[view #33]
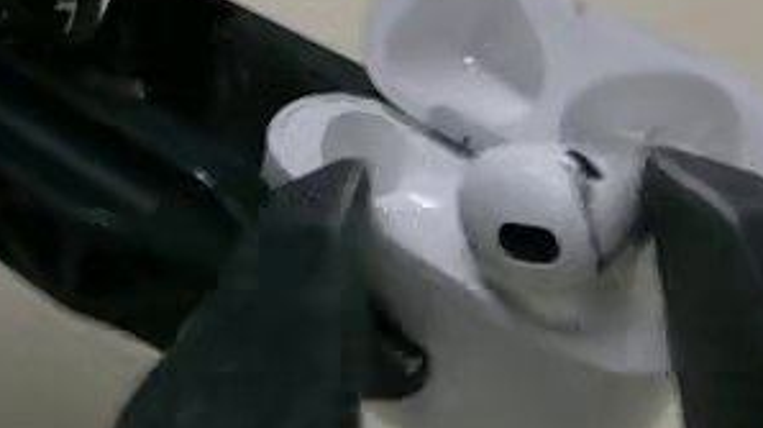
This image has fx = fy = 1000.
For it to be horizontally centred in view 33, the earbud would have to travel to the left.
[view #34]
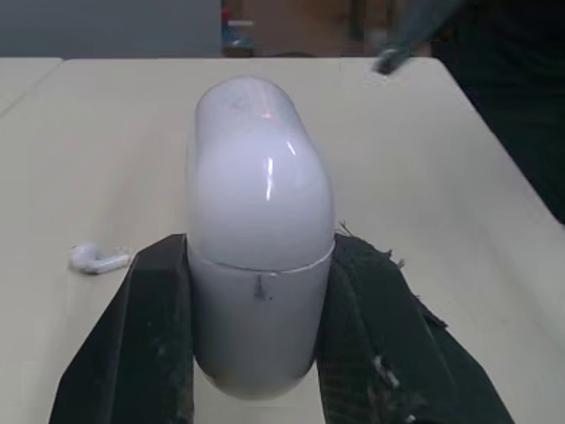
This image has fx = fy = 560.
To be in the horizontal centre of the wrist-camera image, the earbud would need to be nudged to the right.
